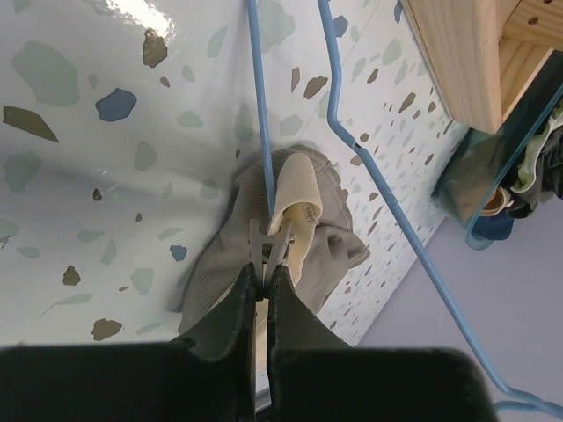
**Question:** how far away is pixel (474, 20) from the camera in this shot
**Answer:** 0.200 m

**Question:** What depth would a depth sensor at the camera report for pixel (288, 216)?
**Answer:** 0.185 m

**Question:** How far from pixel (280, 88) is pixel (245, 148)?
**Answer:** 0.038 m

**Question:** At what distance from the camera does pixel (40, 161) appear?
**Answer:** 0.126 m

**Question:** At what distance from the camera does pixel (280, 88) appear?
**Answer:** 0.190 m

